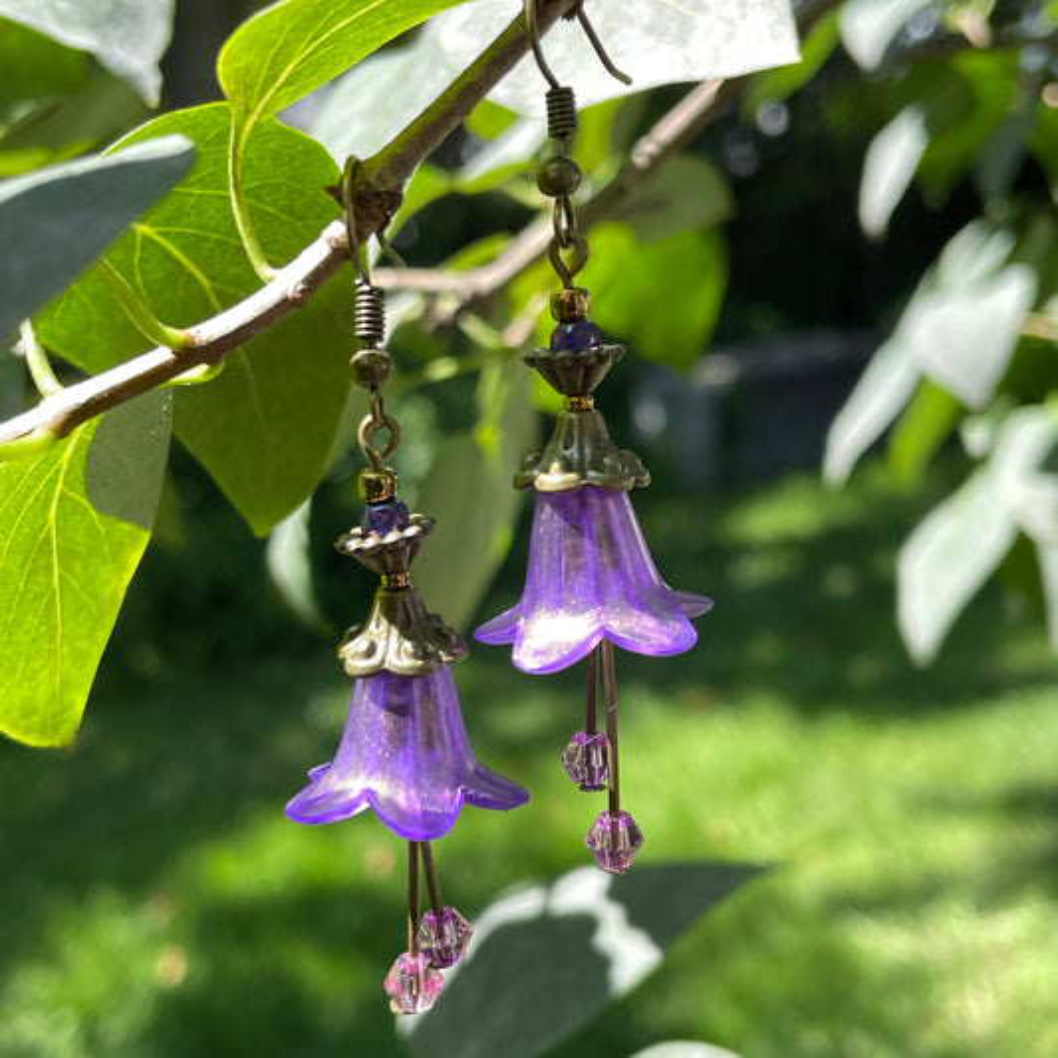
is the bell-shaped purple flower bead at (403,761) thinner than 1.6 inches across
yes

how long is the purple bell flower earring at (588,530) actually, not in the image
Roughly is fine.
2 inches

